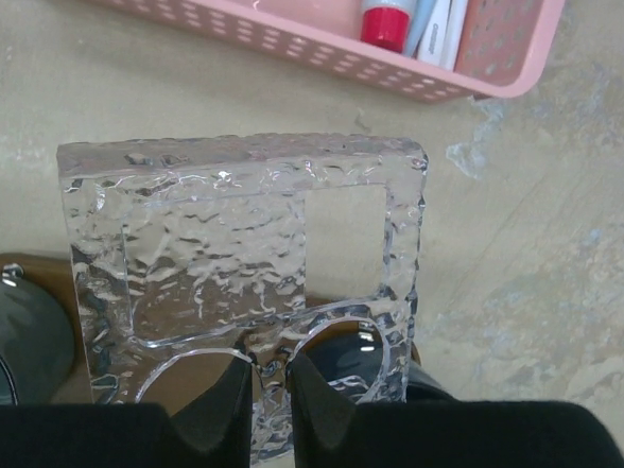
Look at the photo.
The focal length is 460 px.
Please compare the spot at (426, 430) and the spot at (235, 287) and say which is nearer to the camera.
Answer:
The spot at (426, 430) is closer.
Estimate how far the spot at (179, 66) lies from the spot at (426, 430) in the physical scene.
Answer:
It's about 293 millimetres.
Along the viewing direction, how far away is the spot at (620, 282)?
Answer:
356 millimetres, roughly.
